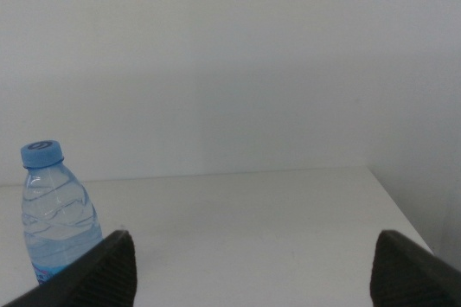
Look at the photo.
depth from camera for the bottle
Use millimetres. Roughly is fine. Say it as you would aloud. Three hundred forty-three millimetres
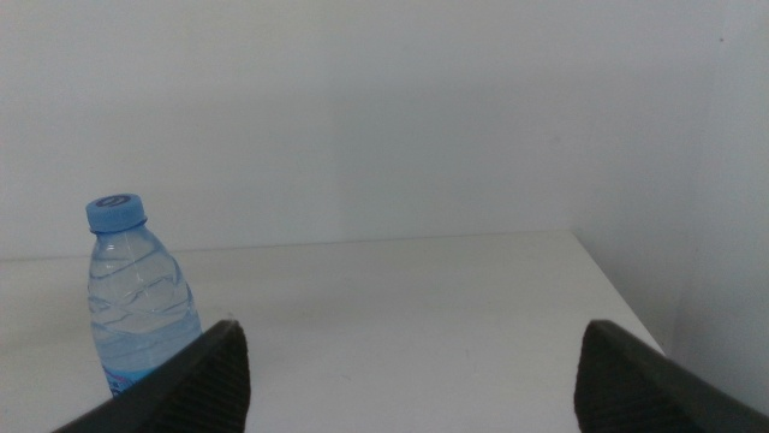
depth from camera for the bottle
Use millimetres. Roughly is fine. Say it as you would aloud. Three hundred forty millimetres
